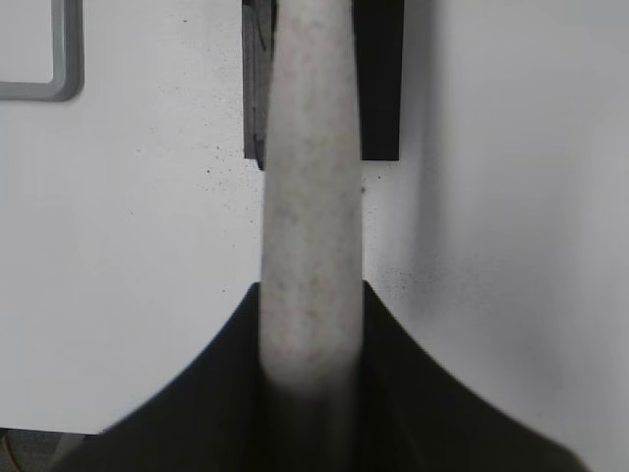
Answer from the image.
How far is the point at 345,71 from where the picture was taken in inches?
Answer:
I'd say 3.3 inches.
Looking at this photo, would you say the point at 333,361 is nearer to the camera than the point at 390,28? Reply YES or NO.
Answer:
YES
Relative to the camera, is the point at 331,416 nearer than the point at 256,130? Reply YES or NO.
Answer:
YES
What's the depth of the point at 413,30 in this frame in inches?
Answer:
Maybe 9.1 inches.
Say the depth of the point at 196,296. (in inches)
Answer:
The camera is 10.3 inches from the point at 196,296.
